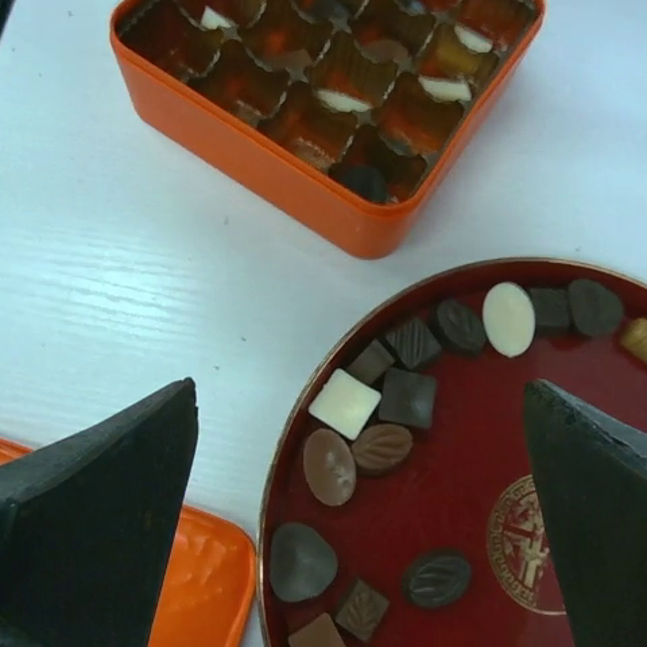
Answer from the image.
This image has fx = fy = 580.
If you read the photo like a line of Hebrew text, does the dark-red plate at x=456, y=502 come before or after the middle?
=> before
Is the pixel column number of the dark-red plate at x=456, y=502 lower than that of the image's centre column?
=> no
